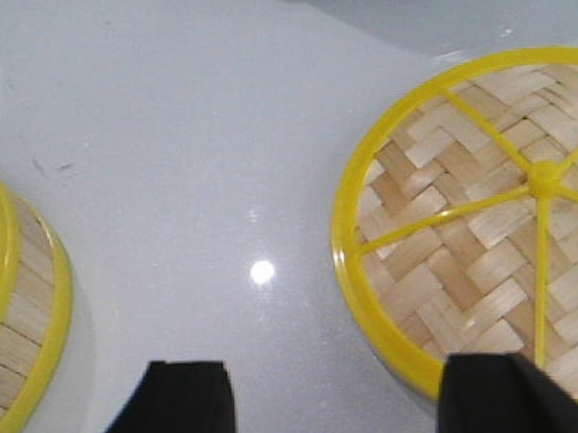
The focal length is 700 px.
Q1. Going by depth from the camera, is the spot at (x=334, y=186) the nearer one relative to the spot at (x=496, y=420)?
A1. no

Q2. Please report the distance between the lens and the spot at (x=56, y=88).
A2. Roughly 52.7 centimeters.

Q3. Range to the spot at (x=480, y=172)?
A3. I'd say 35.3 centimeters.

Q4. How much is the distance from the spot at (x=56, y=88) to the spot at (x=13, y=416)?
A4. Looks like 25.1 centimeters.

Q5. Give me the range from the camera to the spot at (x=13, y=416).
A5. 37.7 centimeters.

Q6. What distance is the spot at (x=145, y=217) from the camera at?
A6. Roughly 44.1 centimeters from the viewpoint.

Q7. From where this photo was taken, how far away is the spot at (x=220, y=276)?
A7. Looks like 40.5 centimeters.

